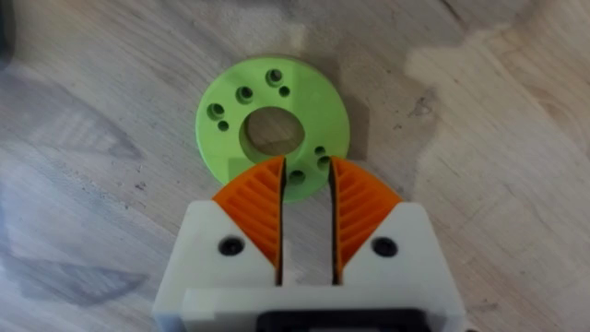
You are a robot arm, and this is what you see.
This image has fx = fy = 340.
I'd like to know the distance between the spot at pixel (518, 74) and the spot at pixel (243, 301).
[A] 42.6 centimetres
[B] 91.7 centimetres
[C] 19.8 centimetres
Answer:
C
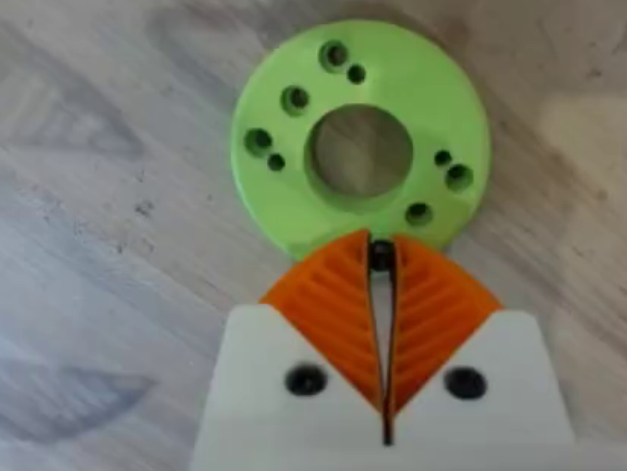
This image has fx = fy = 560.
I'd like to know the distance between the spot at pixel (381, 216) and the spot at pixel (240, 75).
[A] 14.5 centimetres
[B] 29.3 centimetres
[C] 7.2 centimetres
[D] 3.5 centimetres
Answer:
C
